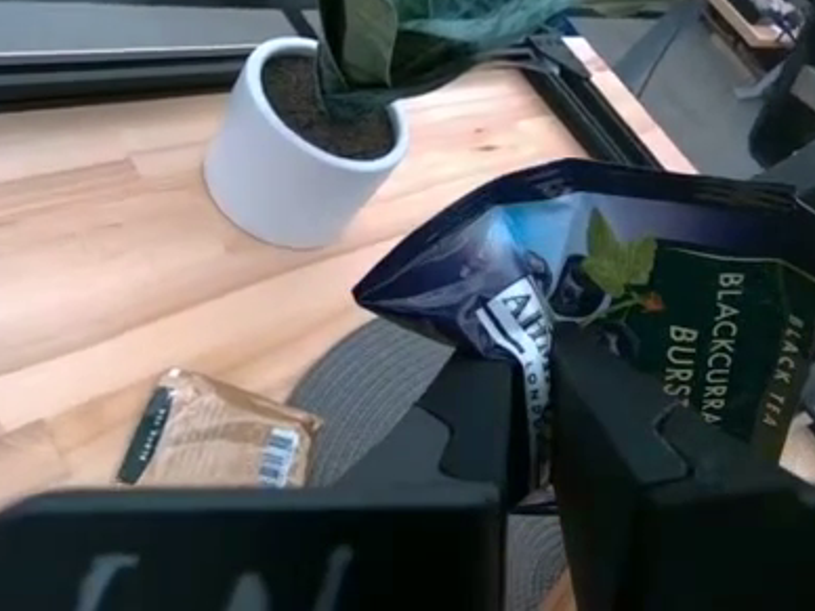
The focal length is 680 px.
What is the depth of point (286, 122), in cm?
33.8
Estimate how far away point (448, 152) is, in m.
0.527
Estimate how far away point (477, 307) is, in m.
0.098
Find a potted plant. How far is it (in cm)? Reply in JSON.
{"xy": [299, 103], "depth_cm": 34.9}
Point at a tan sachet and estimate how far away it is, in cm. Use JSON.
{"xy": [219, 435], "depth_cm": 29.1}
